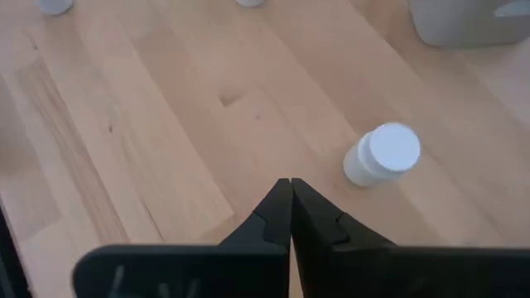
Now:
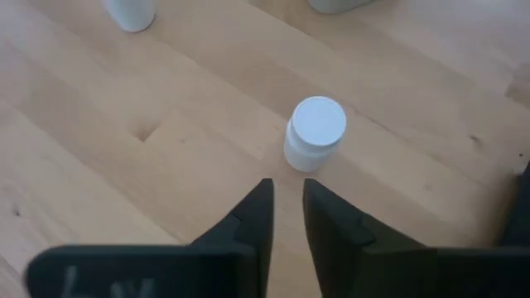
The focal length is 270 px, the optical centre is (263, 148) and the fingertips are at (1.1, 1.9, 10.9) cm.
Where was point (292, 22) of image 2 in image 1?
[393, 43]
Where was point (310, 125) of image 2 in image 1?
[385, 148]
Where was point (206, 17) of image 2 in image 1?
[312, 13]
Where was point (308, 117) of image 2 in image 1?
[385, 140]
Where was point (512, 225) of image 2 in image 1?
out of view
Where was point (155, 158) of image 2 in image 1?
[230, 125]
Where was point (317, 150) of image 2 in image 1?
[384, 172]
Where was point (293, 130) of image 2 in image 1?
[367, 146]
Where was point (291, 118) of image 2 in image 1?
[368, 135]
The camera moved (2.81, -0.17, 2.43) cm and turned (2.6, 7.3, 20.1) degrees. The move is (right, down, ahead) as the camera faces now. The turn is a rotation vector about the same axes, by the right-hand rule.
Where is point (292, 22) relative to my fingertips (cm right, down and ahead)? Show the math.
In image 1: (393, 43)
Lens distortion: small
With the camera's turn undone = (393, 43) rotated by (-2.6, -7.3, -20.1) degrees = (313, 31)
Disparity in x = 313 - 292 = 21 px
Pixels from centre = 313 - 263 = 50 px
Depth = (focal length * move right - pixels from centre * move ahead) / disparity = (270 * 2.81 - 50 * 2.43) / 21 = (758.7 - 121.5) / 21 = 637.2 / 21 = 30.3 cm
Right of the camera: about 3.3 cm
Down from the camera: about -14.3 cm
From the fingertips = (right, down, depth) - fingertips = (3.3, -14.3, 30.3) - (1.1, 1.9, 10.9) = (2.2, -16.2, 19.4) cm
Between the fingers? no
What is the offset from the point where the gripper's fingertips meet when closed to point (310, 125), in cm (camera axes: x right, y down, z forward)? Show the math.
In image 1: (385, 148)
Lens distortion: small
With the camera's turn undone = (385, 148) rotated by (-2.6, -7.3, -20.1) degrees = (341, 126)
Disparity in x = 341 - 310 = 31 px
Pixels from centre = 341 - 263 = 78 px
Depth = (focal length * move right - pixels from centre * move ahead) / disparity = (270 * 2.81 - 78 * 2.43) / 31 = (758.7 - 189.54) / 31 = 569.16 / 31 = 18.4 cm
Right of the camera = (x - centre x) * depth / focal length = (310 - 263) * 18.4 / 270 = 3.2 cm
Down from the camera = (y - centre y) * depth / focal length = (125 - 148) * 18.4 / 270 = -1.6 cm
From the fingertips = (right, down, depth) - fingertips = (3.2, -1.6, 18.4) - (1.1, 1.9, 10.9) = (2.1, -3.5, 7.5) cm
Between the fingers? no
